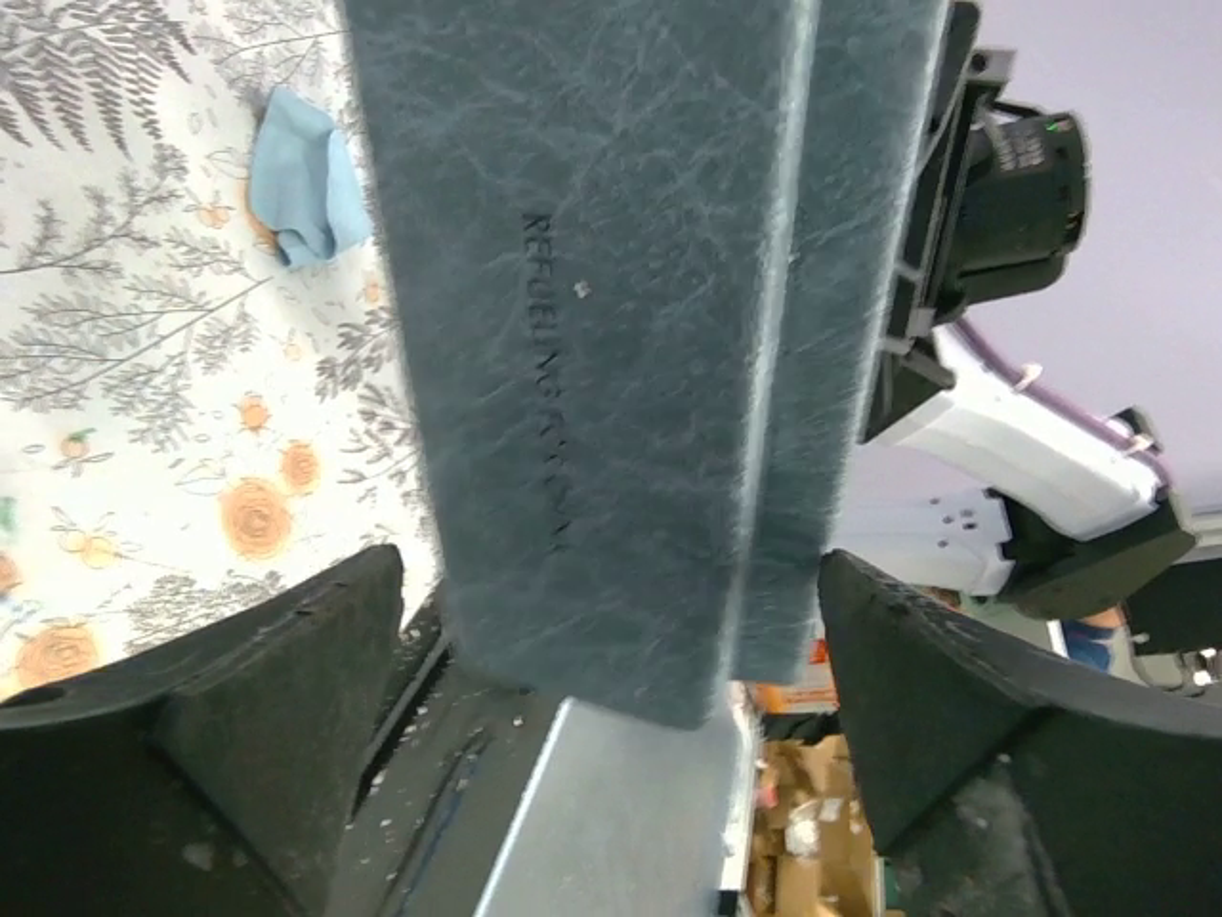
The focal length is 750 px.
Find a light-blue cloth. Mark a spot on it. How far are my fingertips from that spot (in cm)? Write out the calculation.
Where the fingertips would meet: pixel (604, 562), depth ≈ 14.9 cm
Light-blue cloth: pixel (308, 199), depth ≈ 41.8 cm
Ahead = object depth − fingertip depth = 41.8 − 14.9 = 26.9 cm
Right of the fingertips ≈ -17.1 cm
Down from the fingertips ≈ -17.0 cm
Total distance = √(ahead² + right² + down²) = √(26.9² + (-17.1)² + (-17.0)²) = 36.1 cm
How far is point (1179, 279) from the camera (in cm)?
69.5
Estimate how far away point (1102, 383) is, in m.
0.778
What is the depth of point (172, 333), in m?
0.339
